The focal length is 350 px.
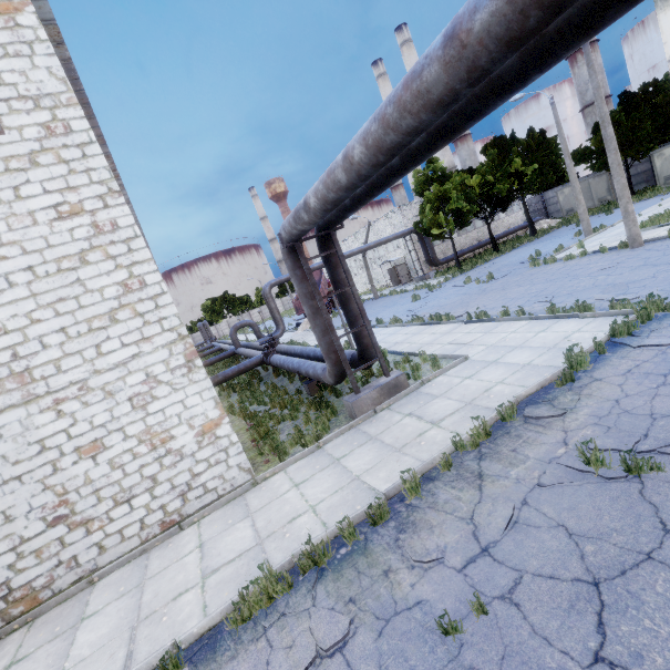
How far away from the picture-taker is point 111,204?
7.41 metres

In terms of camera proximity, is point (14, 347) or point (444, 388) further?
point (444, 388)

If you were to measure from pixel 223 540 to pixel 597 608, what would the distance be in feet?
18.4

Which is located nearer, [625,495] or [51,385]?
[625,495]

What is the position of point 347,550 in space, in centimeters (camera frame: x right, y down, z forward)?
(18, 309, 509)

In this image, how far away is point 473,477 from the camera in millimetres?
5491

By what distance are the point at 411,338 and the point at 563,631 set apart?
12518 mm

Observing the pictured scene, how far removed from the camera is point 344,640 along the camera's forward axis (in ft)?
12.7

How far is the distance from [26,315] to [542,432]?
9631 millimetres

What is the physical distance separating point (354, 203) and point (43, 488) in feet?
27.3

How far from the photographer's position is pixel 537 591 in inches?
140

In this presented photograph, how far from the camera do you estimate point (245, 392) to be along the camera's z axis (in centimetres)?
1644

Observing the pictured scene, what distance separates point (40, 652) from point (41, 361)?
4.75 m

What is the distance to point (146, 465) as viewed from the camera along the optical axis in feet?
25.1

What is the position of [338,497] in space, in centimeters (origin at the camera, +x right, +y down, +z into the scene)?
(7, 293, 639)

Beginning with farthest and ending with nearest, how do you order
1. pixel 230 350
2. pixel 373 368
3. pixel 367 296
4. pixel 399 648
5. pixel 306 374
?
pixel 367 296, pixel 230 350, pixel 373 368, pixel 306 374, pixel 399 648

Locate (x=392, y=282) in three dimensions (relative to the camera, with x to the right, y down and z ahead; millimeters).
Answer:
(6701, -6018, 40695)

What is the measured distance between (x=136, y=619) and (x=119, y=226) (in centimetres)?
705

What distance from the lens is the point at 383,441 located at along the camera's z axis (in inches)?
303

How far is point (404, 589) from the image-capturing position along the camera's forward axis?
4.15 meters

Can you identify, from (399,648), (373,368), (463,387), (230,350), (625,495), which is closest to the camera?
(399,648)

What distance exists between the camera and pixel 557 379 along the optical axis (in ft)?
23.9

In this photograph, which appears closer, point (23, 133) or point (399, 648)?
point (399, 648)
